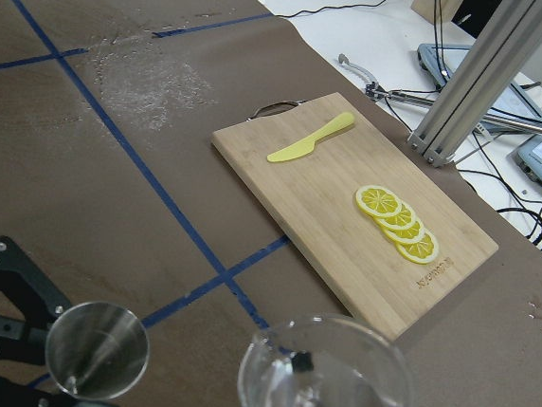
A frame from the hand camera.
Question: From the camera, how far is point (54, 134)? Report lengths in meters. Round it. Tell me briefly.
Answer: It's 0.53 m away.

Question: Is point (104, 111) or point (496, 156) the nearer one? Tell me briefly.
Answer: It looks like point (104, 111) is nearer.

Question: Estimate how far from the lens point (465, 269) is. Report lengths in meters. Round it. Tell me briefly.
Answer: Point (465, 269) sits about 0.53 m away.

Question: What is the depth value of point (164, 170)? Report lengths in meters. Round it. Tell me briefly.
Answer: Close to 0.53 m.

